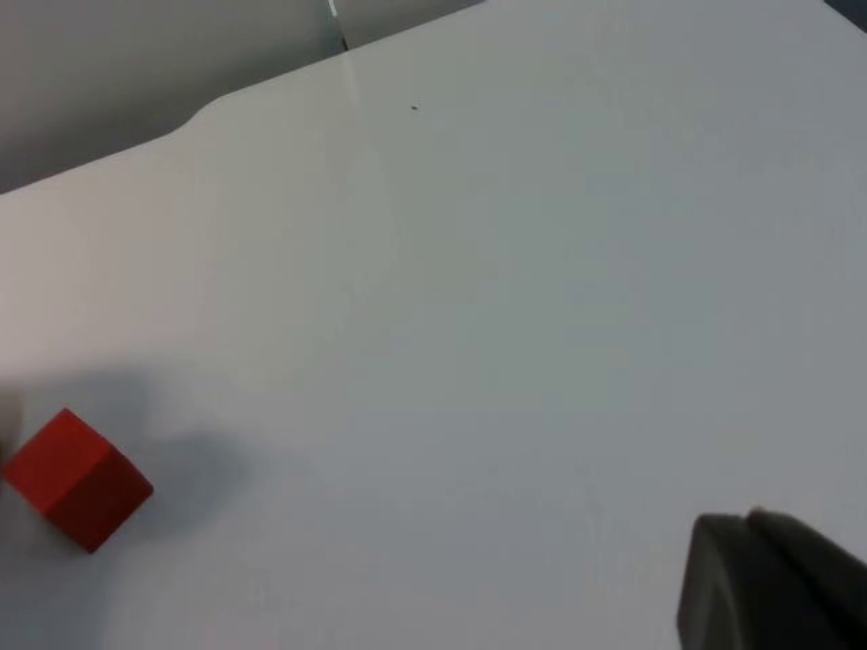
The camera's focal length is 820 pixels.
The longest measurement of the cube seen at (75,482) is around 6.9 centimeters.
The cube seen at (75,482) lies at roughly 43.9 centimeters from the camera.
